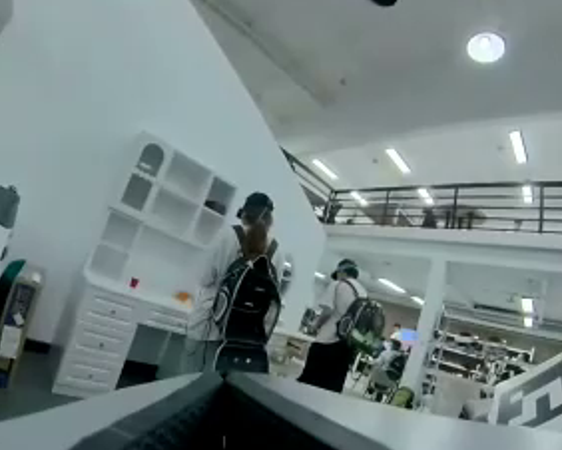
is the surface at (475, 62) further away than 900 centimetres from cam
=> No
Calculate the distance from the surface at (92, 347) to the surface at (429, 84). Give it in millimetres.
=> About 6884 millimetres.
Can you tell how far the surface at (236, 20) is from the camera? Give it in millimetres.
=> About 5209 millimetres.
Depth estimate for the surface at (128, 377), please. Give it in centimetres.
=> The depth is 197.0 centimetres.
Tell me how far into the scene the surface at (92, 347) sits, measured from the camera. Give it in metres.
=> Roughly 1.451 metres from the viewpoint.
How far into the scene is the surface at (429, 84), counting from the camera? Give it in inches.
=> Approximately 222.8 inches.
